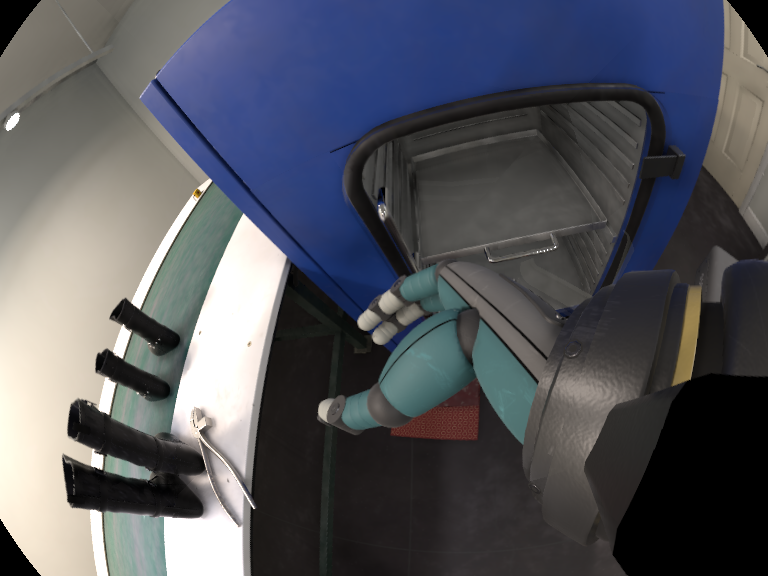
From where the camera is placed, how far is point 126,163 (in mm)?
1550

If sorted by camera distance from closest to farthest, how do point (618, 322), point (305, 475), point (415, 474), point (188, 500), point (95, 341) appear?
point (618, 322) → point (188, 500) → point (415, 474) → point (305, 475) → point (95, 341)

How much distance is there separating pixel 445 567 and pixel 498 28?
1405 mm

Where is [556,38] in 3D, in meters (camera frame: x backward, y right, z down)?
(-0.155, 0.184, -0.266)

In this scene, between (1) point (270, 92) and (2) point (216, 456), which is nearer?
(1) point (270, 92)

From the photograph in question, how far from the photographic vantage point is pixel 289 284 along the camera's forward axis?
829 mm

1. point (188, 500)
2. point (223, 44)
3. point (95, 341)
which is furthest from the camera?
point (95, 341)

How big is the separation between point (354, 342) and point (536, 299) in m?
1.178

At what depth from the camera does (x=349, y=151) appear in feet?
1.018

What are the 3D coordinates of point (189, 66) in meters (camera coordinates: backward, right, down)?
(-0.181, -0.230, -0.262)

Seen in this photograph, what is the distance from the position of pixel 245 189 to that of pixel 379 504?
116.6cm

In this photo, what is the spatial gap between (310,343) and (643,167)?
151.6cm

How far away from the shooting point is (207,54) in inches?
6.92

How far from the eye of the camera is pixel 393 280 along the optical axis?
0.549 m

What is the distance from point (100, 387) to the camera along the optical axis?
45.69 inches

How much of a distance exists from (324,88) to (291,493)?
1.489m

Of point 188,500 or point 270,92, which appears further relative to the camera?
point 188,500

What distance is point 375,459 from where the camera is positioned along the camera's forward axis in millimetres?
976

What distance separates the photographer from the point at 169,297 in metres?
0.741

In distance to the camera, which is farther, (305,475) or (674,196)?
(305,475)

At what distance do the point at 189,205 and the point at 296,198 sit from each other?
146.2cm

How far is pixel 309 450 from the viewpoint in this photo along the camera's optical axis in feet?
3.601

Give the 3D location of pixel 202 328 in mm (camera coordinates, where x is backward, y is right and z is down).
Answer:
(-516, -415, 93)
